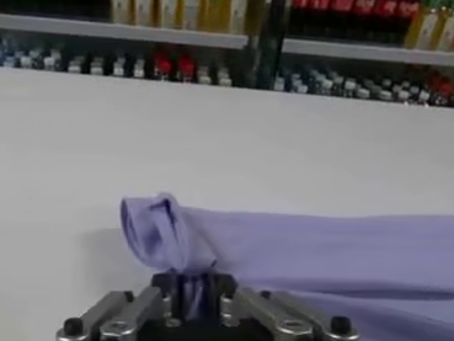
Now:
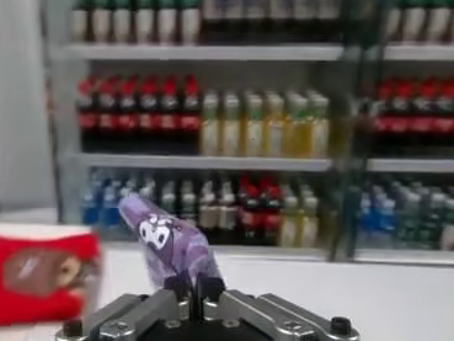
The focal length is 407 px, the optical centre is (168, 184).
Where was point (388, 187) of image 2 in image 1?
[305, 75]
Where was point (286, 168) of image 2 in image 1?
[201, 43]
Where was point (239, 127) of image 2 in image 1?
out of view
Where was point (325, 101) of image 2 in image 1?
out of view
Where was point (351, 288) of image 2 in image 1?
[207, 103]
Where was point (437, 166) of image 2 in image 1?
[352, 50]
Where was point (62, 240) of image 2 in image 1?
out of view
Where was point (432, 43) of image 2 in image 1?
out of view
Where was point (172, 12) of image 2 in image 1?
out of view
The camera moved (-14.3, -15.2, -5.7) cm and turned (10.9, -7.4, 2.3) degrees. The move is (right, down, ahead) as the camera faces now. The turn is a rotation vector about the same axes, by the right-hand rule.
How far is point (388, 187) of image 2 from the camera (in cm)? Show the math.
In image 1: (305, 75)
Lens distortion: small
Without the rotation = (305, 75) rotated by (-10.9, 7.4, -2.3) degrees = (358, 145)
Disparity in y = 145 - 187 = -42 px
Pixels from centre = 145 - 184 = -39 px
Depth = (focal length × move down - pixels from centre × move ahead) / disparity = (407 × (-15.2) - (-39) × (-5.7)) / (-42) = (-6186.4 - 222.3) / (-42) = -6408.7 / (-42) = 152.6 cm
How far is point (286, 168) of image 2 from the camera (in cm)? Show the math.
In image 1: (201, 43)
Lens distortion: small
Without the rotation = (201, 43) rotated by (-10.9, 7.4, -2.3) degrees = (248, 121)
Disparity in y = 121 - 168 = -47 px
Pixels from centre = 121 - 184 = -63 px
Depth = (focal length × move down - pixels from centre × move ahead) / disparity = (407 × (-15.2) - (-63) × (-5.7)) / (-47) = (-6186.4 - 359.1) / (-47) = -6545.5 / (-47) = 139.3 cm
